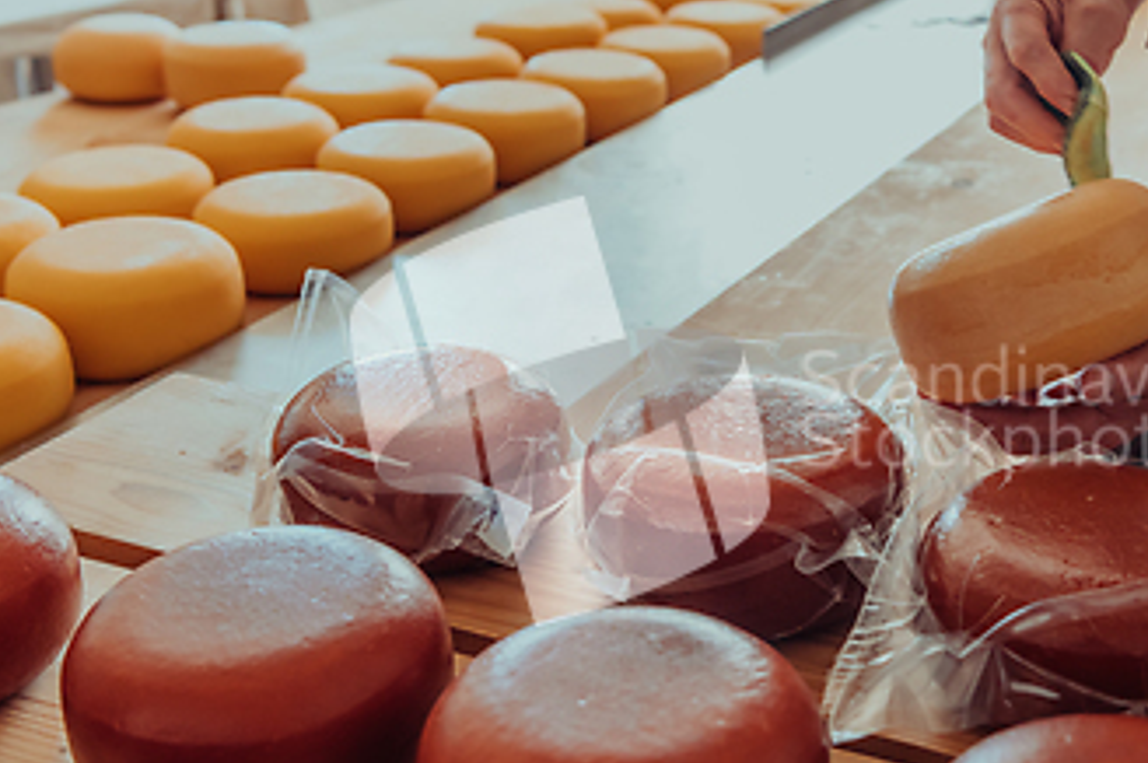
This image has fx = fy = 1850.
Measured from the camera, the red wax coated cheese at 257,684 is 0.87 m away.
